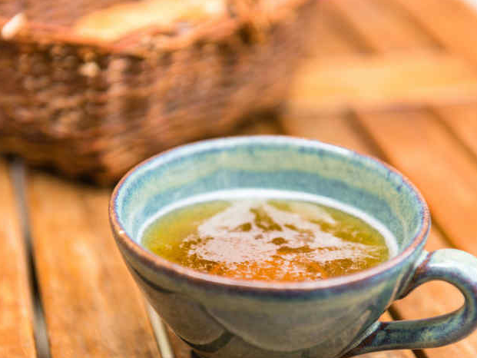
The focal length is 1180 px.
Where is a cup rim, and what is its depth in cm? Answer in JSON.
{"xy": [263, 284], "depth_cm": 36.3}
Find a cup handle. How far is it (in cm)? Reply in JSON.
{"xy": [442, 324], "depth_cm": 40.1}
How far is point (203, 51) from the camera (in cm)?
57.4
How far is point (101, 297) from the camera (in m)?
0.48
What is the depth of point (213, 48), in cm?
57.9
